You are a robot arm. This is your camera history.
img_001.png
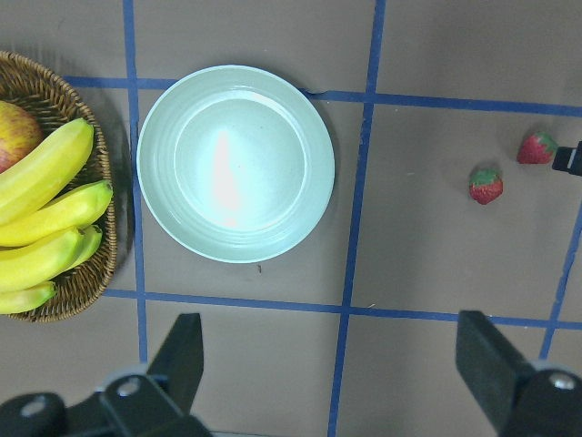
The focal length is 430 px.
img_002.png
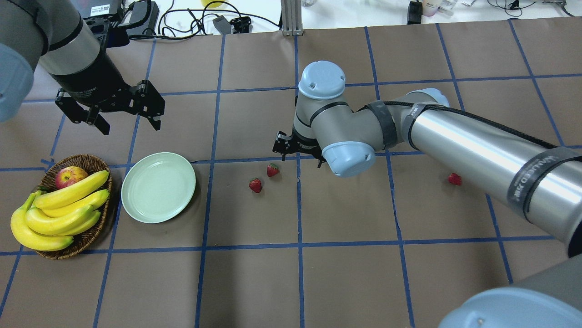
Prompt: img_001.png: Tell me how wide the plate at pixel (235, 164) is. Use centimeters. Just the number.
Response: 20

